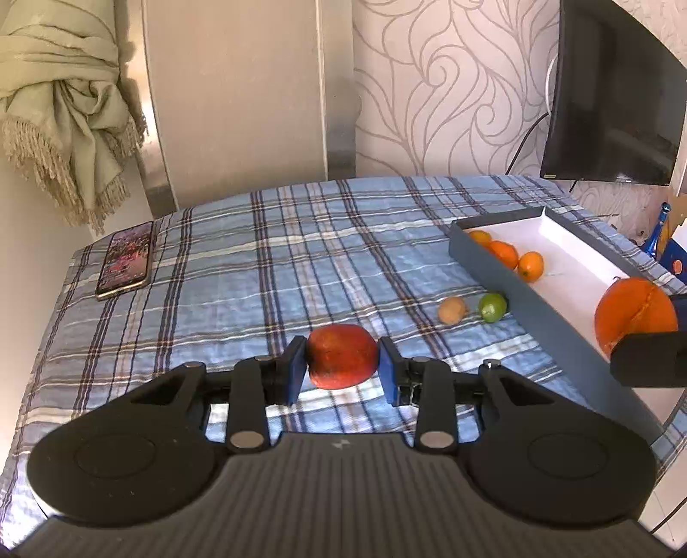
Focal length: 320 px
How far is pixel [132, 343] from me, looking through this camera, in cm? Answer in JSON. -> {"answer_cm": 25.4}
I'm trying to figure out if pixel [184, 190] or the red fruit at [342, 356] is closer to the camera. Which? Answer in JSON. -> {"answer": "red fruit at [342, 356]"}
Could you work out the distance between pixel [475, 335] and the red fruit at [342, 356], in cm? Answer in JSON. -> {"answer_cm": 17.4}
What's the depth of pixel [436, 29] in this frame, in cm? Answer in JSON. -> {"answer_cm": 47.5}
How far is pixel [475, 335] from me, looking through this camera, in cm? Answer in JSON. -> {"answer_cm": 25.8}
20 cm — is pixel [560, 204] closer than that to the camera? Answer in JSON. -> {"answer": false}
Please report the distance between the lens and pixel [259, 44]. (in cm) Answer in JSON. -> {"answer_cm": 40.6}
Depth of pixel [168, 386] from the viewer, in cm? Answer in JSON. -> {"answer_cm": 8.0}
